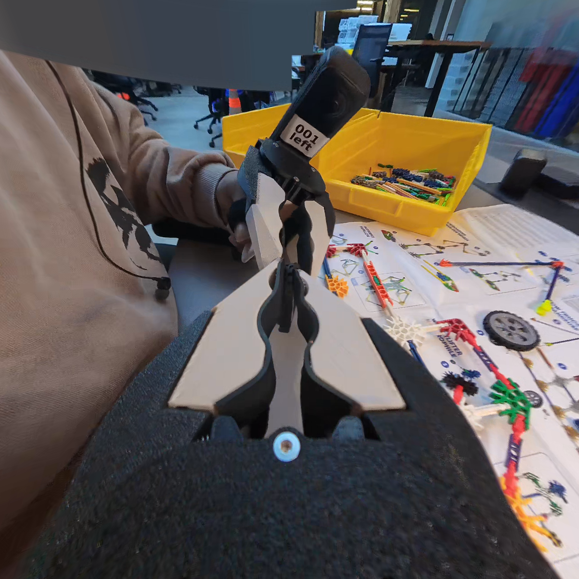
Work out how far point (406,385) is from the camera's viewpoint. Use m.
0.069 metres
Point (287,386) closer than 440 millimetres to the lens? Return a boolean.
true
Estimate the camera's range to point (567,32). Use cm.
302.6 centimetres
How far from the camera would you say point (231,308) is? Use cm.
9.7 centimetres
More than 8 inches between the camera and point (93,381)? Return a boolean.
false
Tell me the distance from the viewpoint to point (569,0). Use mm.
2966 millimetres
